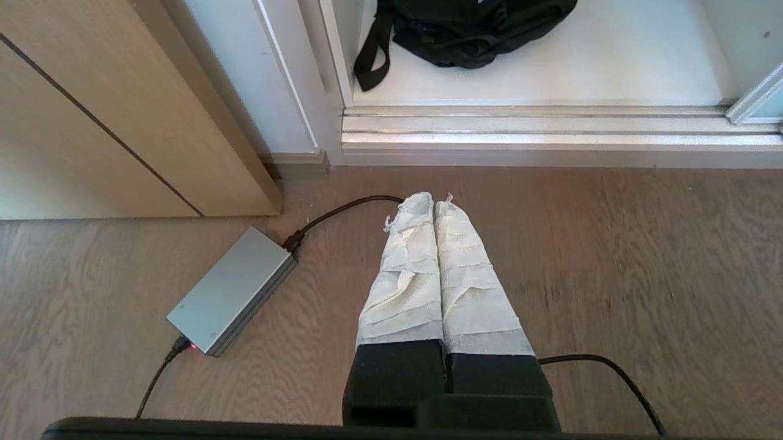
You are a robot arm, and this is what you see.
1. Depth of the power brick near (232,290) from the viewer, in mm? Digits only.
700
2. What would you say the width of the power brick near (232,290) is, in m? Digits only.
0.113
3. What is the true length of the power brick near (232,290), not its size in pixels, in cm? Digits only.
22.0
